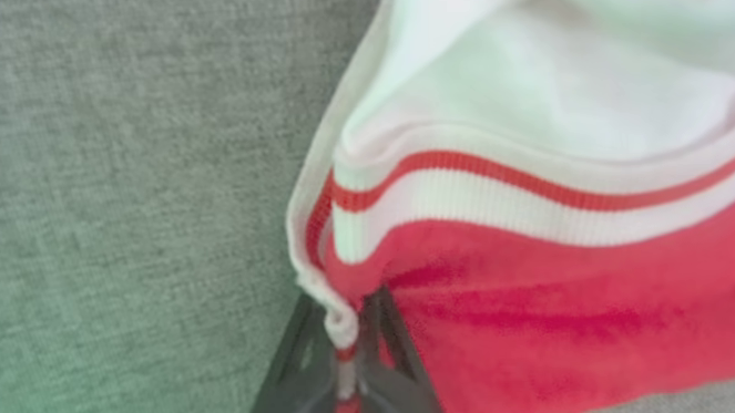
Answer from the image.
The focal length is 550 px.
The distance of the spot at (445, 179) from the garment at (645, 289) is about 52 millimeters.
Comparing how far the spot at (446, 109) and the garment at (645, 289) are from the camera, the farther is the garment at (645, 289).
The 3D distance between the spot at (578, 81) and the spot at (286, 68) comes to 50 millimeters.
The spot at (286, 68) lies at roughly 86 millimeters from the camera.
In camera coordinates, the spot at (578, 81) has a depth of 96 millimeters.
